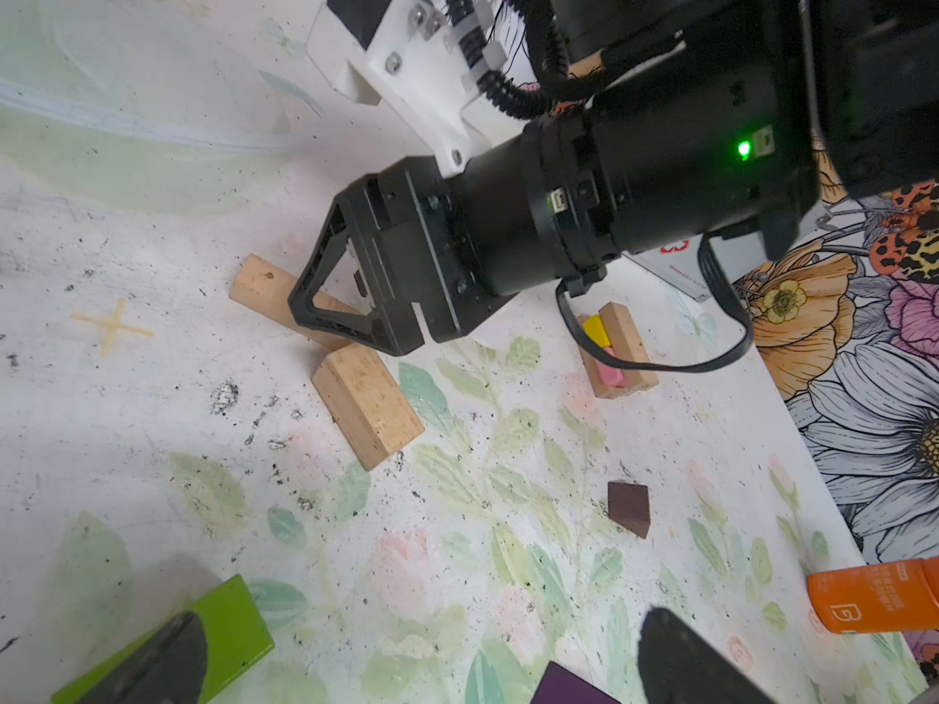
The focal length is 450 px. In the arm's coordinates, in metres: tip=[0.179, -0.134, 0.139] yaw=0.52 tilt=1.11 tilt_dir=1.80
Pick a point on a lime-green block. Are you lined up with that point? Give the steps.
Lime-green block: at (240, 643)
Going straight down, the gripper lands at: (264, 668)
Error right in the picture ≈ -0.017 m
Error up in the picture ≈ 0.006 m
Picture right, in the arm's axes = (cos(yaw), sin(yaw)) = (cos(0.52), sin(0.52)) = (0.868, 0.497)
Picture up, in the arm's axes = (-sin(yaw), cos(yaw)) = (-0.497, 0.868)
Move = error right × picture right + error up × picture up = -0.017 × (0.868, 0.497) + 0.006 × (-0.497, 0.868) = (-0.018, -0.003) m
Target = tip + move = (0.179, -0.134) + (-0.018, -0.003) = (0.161, -0.137) m
Length of the move = √((-0.018)² + (-0.003)²) = 0.018 m
Lined up (within 0.02 m)? 0.018 < 0.02, so yes
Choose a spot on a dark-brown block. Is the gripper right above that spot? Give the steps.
Dark-brown block: at (629, 496)
Going straight down, the gripper lands at: (264, 668)
Error right in the picture ≈ 0.253 m
Error up in the picture ≈ 0.108 m
Picture right, in the arm's axes = (cos(yaw), sin(yaw)) = (cos(0.52), sin(0.52)) = (0.868, 0.497)
Picture up, in the arm's axes = (-sin(yaw), cos(yaw)) = (-0.497, 0.868)
Move = error right × picture right + error up × picture up = 0.253 × (0.868, 0.497) + 0.108 × (-0.497, 0.868) = (0.166, 0.219) m
Target = tip + move = (0.179, -0.134) + (0.166, 0.219) = (0.345, 0.085) m
Length of the move = √(0.166² + 0.219²) = 0.275 m
Lined up (within 0.02 m)? 0.275 ≥ 0.02, so no
